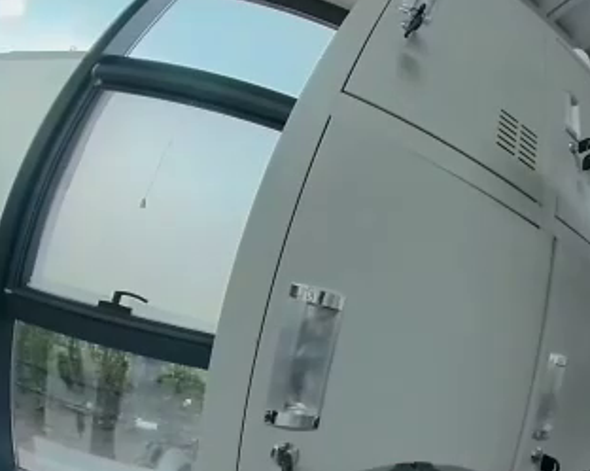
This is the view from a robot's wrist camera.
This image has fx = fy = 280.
Input: Does the spot at pixel <216, 118> lie farther from the camera than the spot at pixel <312, 137>?
Output: Yes.
Input: The spot at pixel <415, 284> is how far from the camera? [m] Digits only.
Output: 0.226
Input: How far does the camera sit from the spot at pixel <188, 265>? [m] Digits only.
Output: 0.939
Input: Could you check if the spot at pixel <326, 398> is closer to the camera than 0.32 m?
Output: Yes.
Input: I'd like the distance from the camera to the spot at pixel <528, 106>. [m] Digits only.
Output: 0.311
Input: I want to know how far the spot at pixel <471, 116> is from the camera. [m] Digits only.
Output: 0.286
Input: How far is it from the spot at pixel <312, 137> over to the spot at pixel <216, 118>? [m] Digits only.
Output: 0.932
Input: How far do you reckon the spot at pixel <188, 265> is from the spot at pixel <415, 284>? [m] Digits only.
Output: 0.835
